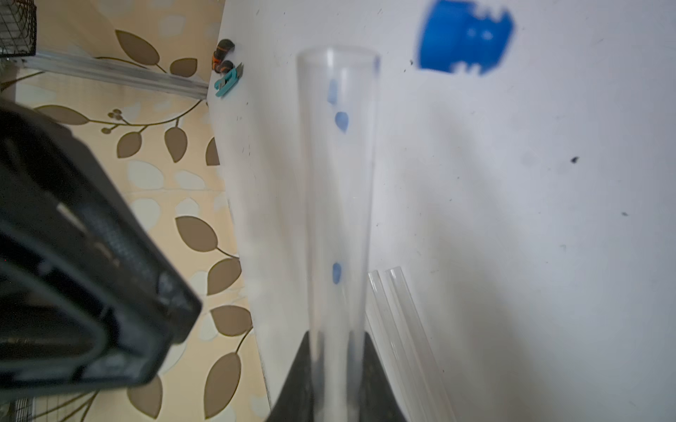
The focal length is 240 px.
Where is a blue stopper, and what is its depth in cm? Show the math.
Pixel: (461, 37)
Edge pixels: (423, 31), (507, 44)
Span in the image = √((507 - 423)² + (44 - 31)²) = 85 px
Physical span ≈ 6.1 cm
Depth = focal length · physical span / span in the image = 240 · 6.1 / 85 = 17.2 cm
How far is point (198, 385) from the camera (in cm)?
49.8
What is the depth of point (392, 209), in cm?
21.8
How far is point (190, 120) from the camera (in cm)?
69.5
